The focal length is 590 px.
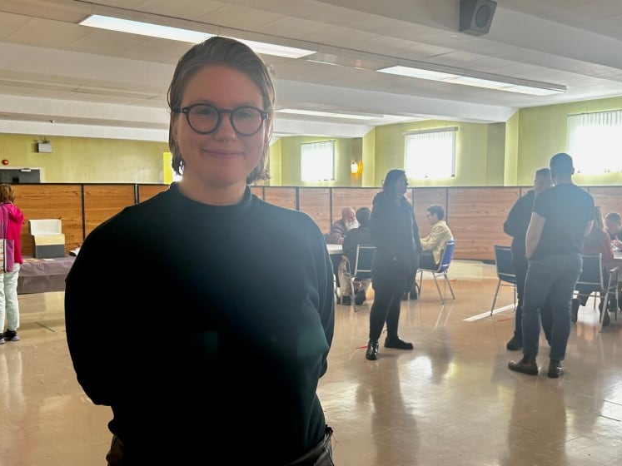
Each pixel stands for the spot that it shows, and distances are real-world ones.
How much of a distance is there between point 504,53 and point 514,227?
284cm

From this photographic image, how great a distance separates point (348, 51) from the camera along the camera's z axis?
641 centimetres

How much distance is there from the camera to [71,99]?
10.2 metres

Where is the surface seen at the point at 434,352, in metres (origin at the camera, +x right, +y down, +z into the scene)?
(1.04, 1.00, 4.95)

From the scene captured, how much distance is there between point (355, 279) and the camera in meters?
6.75

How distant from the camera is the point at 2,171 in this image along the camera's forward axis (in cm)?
1369

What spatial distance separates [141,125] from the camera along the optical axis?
1238cm

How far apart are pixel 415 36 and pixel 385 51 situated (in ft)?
3.30

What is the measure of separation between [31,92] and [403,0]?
22.9ft

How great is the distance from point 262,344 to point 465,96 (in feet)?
33.1

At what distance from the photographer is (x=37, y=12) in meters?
4.89

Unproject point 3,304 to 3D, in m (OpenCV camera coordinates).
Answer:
(-2.72, 0.64, 5.21)

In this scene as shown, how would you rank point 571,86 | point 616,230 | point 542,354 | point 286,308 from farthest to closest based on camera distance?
point 571,86
point 616,230
point 542,354
point 286,308

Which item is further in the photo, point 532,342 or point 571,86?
point 571,86

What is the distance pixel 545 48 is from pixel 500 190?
16.7ft

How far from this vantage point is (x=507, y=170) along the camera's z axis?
1226 centimetres

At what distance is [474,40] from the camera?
5943mm

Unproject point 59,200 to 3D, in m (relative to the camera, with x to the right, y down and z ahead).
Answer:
(-2.96, -0.39, 6.92)

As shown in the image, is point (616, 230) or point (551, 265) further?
point (616, 230)

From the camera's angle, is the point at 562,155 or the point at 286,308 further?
the point at 562,155

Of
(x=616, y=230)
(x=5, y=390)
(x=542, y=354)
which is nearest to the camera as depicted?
(x=5, y=390)

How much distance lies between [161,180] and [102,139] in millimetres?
1892

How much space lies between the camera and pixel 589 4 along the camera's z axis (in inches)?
214
